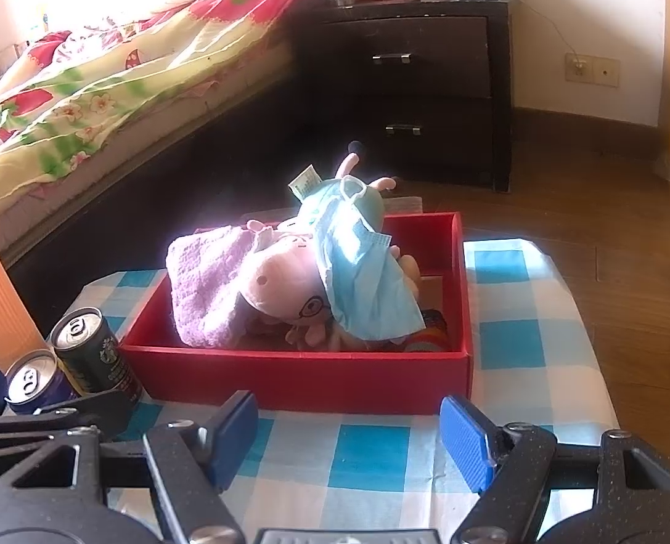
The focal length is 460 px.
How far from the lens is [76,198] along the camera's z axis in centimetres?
65.0

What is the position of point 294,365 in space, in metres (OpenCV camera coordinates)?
(-0.029, 0.066, 0.322)

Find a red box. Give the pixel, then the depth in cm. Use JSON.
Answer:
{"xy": [307, 375], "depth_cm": 32.6}

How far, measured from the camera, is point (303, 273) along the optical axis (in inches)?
12.79

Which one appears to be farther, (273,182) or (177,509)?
(273,182)

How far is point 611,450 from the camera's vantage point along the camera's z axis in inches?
2.91

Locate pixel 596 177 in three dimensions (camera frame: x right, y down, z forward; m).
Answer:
(0.723, -0.271, 1.113)

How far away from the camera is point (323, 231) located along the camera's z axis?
1.120ft

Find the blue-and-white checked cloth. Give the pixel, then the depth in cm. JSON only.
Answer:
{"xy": [503, 299], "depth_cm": 42.0}

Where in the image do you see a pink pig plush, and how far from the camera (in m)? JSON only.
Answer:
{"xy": [281, 276], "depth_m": 0.314}

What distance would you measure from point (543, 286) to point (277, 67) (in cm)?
91.1

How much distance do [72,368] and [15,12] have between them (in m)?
2.83

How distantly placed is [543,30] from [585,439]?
1264mm

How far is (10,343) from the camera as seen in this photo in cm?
31.8

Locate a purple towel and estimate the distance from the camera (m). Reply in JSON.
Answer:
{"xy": [205, 292], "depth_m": 0.366}

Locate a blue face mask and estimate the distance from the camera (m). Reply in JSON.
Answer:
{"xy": [365, 273], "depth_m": 0.317}

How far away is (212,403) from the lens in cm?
37.8

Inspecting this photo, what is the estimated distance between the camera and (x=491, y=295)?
1.404 ft

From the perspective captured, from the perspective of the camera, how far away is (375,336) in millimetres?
314

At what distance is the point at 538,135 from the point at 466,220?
53.0 cm

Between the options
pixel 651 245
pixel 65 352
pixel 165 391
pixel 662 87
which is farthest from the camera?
pixel 662 87

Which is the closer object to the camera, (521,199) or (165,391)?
(165,391)
